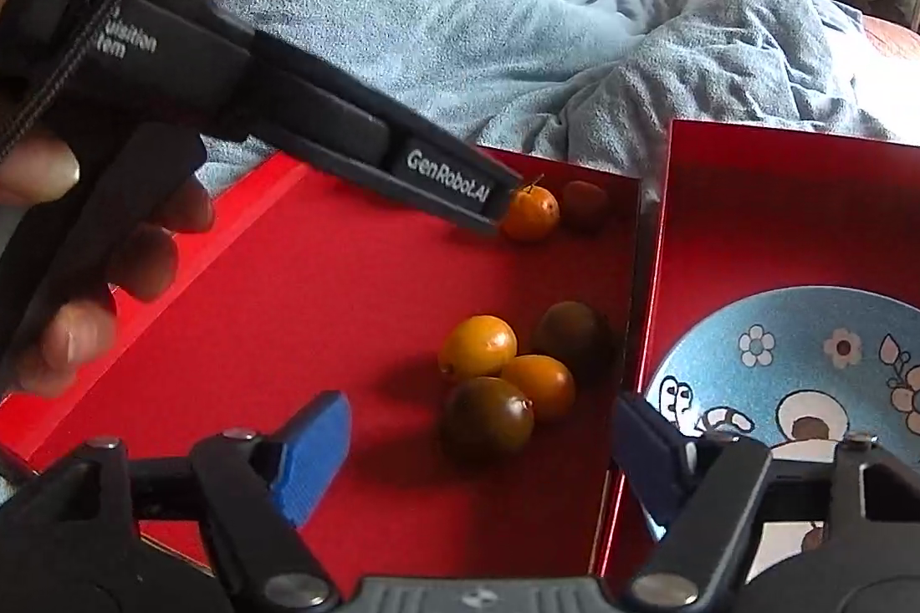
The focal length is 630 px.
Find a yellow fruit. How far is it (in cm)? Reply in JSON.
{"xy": [477, 347], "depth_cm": 27.7}
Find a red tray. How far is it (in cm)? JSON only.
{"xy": [317, 320], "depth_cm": 32.2}
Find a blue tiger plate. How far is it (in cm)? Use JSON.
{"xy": [844, 404], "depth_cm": 27.4}
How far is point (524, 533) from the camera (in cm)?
22.7
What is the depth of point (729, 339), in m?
0.297
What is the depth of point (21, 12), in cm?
7.2
